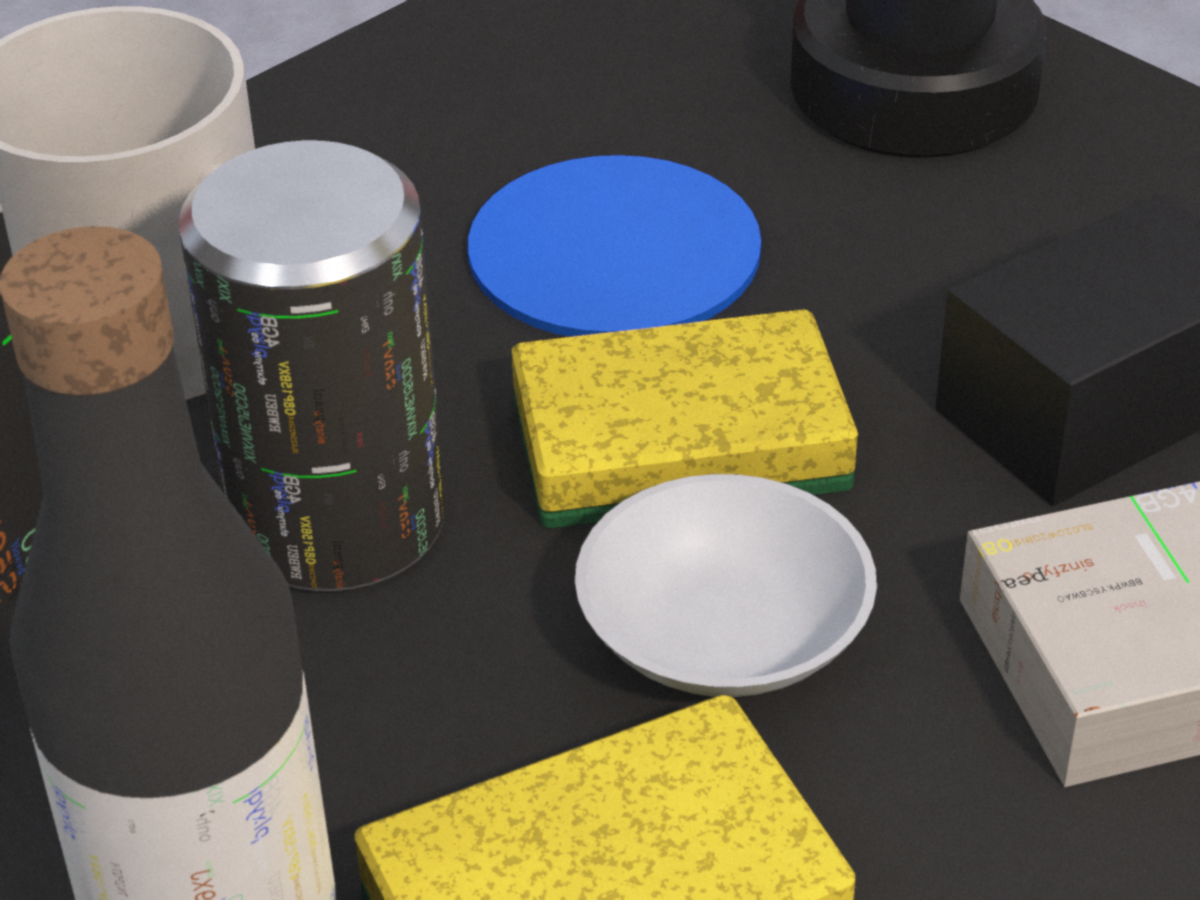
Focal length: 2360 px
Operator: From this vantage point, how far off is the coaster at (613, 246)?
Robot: 823 millimeters
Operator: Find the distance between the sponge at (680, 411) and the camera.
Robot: 726 millimeters
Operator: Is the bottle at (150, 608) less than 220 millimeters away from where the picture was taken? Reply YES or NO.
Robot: NO
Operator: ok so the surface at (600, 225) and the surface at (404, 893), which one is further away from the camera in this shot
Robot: the surface at (600, 225)
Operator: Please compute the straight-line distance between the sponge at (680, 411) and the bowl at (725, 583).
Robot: 60 millimeters
